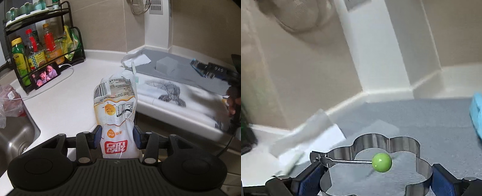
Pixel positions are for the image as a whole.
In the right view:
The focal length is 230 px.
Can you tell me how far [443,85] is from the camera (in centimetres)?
53.9

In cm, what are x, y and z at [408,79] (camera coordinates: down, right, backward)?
(-4.0, 9.9, -47.8)

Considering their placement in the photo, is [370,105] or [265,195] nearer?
[265,195]

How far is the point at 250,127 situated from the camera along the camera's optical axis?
2.139 feet

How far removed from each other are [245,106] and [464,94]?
59.8 cm

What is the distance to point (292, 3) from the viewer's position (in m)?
0.428

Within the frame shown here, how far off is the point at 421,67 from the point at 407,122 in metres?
0.167

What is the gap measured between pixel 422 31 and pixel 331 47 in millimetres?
215

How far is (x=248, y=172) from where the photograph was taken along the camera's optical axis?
1.491 feet

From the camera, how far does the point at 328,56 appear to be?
0.515 meters

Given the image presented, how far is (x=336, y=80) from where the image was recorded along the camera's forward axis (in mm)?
525

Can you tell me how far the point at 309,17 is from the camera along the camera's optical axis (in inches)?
18.29

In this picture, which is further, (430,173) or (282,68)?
(282,68)

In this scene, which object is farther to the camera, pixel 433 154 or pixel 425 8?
pixel 425 8

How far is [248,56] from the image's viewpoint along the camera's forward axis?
46.8cm

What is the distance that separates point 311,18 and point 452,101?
33.4 centimetres

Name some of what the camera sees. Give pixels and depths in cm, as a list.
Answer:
- grey mat [441, 121]: 36.3 cm

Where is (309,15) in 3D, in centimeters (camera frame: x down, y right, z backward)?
(-17.4, -11.1, -46.2)
